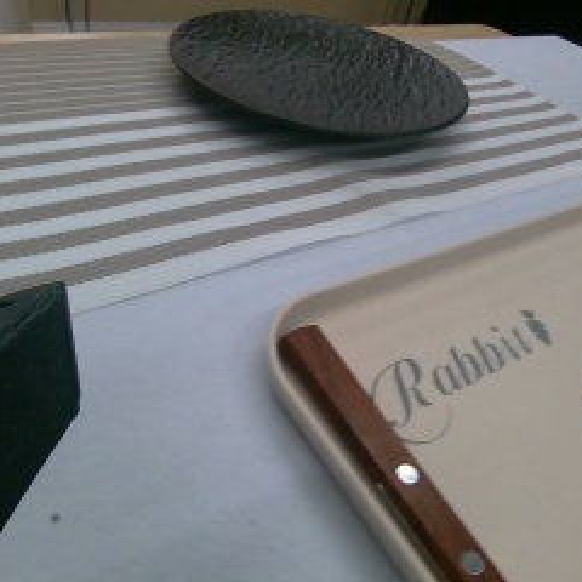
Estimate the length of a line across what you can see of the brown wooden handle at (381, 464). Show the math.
Physical size ≈ 1.4 cm
Edges: (366, 476), (403, 449)
Apparent size = √((403 - 366)² + (476 - 449)²) = 46 px
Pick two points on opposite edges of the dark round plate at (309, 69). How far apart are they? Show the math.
Physical size ≈ 20.1 cm
Edges: (170, 41), (466, 105)
Apparent size = √((466 - 170)² + (105 - 41)²) = 303 px
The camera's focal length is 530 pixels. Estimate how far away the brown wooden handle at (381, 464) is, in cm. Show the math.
Distance from the camera = focal length · physical size / apparent size = 530 · 1.4 / 46 = 16.1 cm
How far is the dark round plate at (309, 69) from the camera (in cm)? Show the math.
Distance from the camera = focal length · physical size / apparent size = 530 · 20.1 / 303 = 35.2 cm
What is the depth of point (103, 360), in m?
0.180
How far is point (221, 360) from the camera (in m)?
0.188
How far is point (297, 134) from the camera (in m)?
0.328
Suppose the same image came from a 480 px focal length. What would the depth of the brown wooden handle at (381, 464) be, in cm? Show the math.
Distance from the camera = focal length · physical size / apparent size = 480 · 1.4 / 46 = 14.6 cm
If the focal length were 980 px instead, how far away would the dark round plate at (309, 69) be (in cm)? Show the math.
Distance from the camera = focal length · physical size / apparent size = 980 · 20.1 / 303 = 65.0 cm
